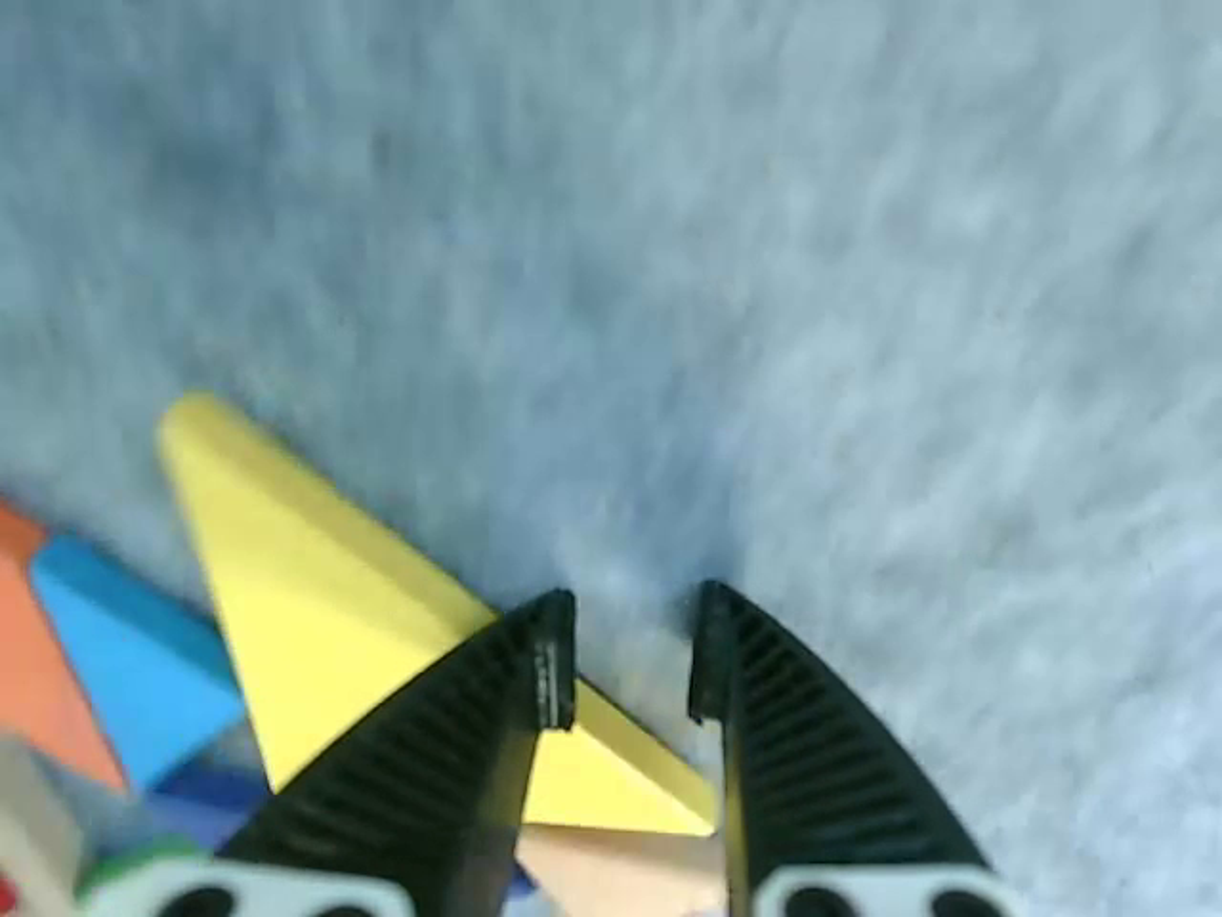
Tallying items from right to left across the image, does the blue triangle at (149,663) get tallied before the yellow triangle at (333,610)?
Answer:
no
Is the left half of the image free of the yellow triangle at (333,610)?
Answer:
no
